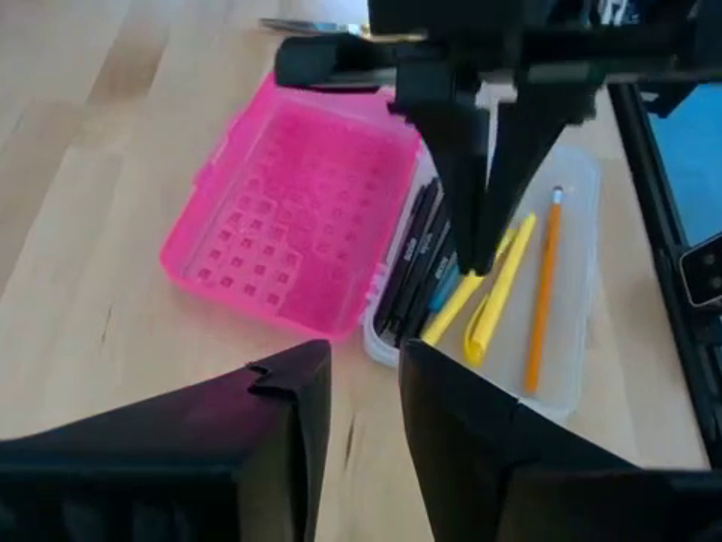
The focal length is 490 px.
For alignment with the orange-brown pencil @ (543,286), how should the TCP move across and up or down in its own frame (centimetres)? right: 15.6 centimetres, then down: 6.8 centimetres
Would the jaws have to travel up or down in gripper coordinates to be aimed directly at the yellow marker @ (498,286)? down
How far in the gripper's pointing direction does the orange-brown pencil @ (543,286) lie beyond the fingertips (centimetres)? 22.1 centimetres
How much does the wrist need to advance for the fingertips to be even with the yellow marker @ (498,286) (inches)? 8.2 inches
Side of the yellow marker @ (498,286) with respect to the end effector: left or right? right
